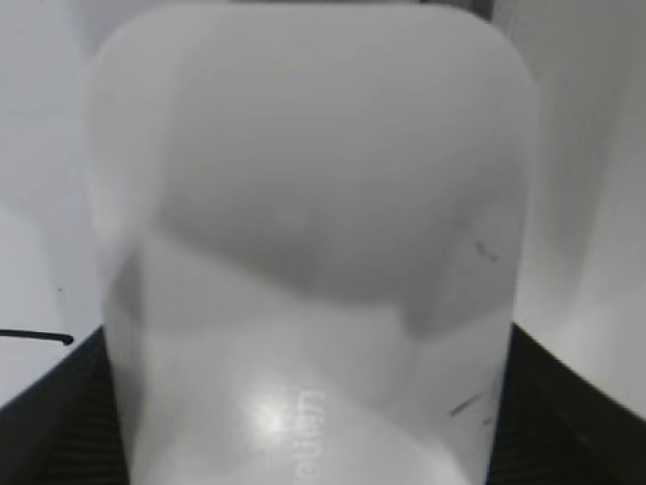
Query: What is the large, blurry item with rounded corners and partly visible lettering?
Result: It appears to be a smooth, pale casing or cover, although its exact identity is unclear.
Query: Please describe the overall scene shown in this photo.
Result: A pale, rounded rectangular object fills the centre of the view and appears very close to the camera and out of focus. Dark shapes extend from behind it at the lower left and lower right, against a light grey and white background. A thin dark line is also visible at the left edge.
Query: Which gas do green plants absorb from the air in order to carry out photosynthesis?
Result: Green plants absorb carbon dioxide for photosynthesis.
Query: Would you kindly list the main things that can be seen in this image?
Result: A pale rounded object, dark shapes, a thin dark line, and a light background.
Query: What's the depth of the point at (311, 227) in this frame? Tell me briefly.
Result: Close to 0.084 meters.
